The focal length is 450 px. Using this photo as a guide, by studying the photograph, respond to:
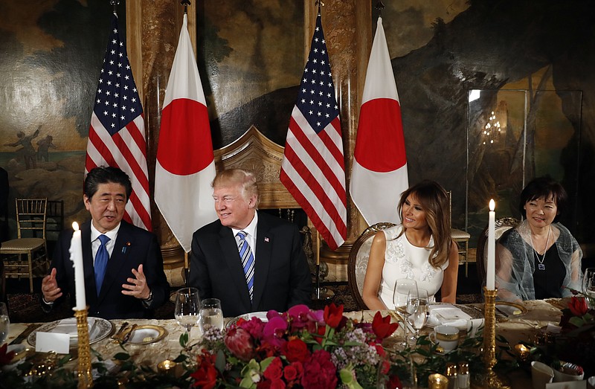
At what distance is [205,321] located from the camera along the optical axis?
1670 mm

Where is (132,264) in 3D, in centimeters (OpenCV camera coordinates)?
(-103, 43, 282)

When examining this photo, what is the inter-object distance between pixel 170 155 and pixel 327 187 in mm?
1617

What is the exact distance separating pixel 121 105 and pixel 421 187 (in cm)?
308

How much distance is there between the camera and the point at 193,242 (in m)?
2.81

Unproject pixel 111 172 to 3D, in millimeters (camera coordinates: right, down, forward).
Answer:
(-1155, -134, 2807)

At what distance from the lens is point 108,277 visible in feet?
9.01

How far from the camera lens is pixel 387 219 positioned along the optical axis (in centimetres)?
479

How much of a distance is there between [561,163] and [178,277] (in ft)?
20.2

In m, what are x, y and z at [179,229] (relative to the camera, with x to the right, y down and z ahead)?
(-1.22, 0.36, 4.70)

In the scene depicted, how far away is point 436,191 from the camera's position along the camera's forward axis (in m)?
2.78

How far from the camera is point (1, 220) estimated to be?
6238 mm

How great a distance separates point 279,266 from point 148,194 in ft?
7.39

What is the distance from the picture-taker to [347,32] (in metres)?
5.59

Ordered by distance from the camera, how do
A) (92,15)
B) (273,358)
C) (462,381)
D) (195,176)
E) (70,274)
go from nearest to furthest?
(273,358) < (462,381) < (70,274) < (195,176) < (92,15)

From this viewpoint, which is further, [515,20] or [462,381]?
[515,20]

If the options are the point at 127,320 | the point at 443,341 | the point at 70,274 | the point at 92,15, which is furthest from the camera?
the point at 92,15

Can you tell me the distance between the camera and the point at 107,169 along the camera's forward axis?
2842 millimetres

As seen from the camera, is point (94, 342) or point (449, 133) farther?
point (449, 133)

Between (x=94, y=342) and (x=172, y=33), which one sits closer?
(x=94, y=342)

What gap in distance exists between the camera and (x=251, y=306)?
2.73 m

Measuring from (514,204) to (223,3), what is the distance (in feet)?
17.7

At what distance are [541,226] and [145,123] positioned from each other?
13.9 feet
